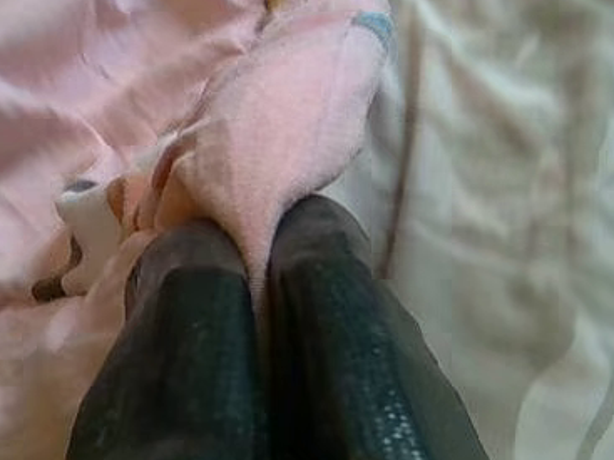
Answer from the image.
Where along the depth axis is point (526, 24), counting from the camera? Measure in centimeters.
28.0
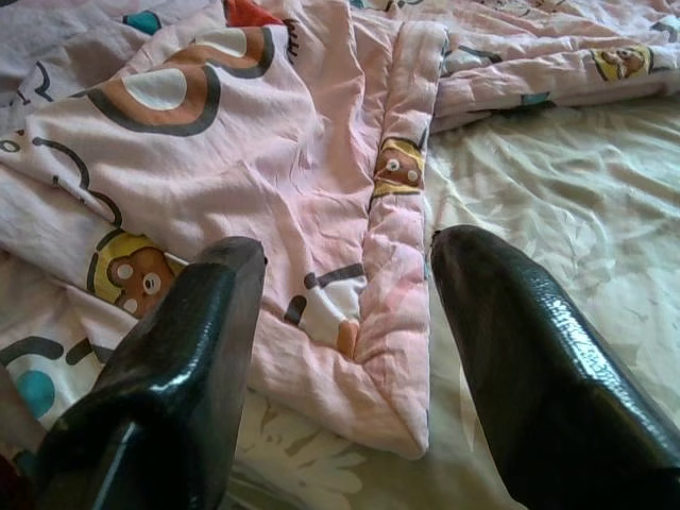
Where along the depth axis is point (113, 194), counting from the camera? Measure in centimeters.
26.0
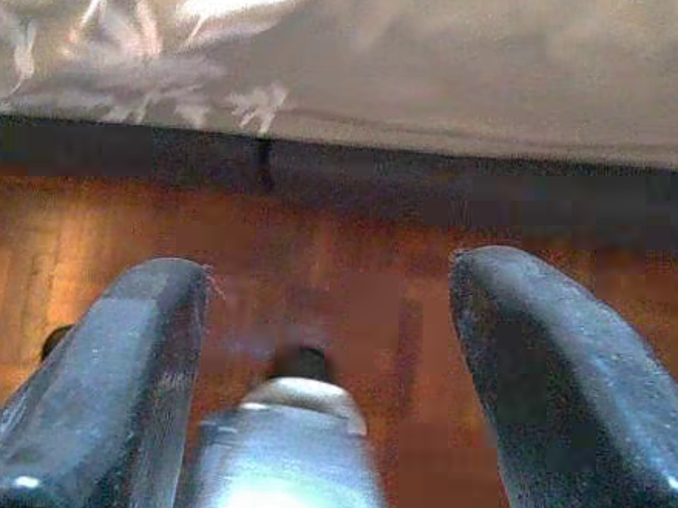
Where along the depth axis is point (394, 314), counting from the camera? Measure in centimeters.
71.9
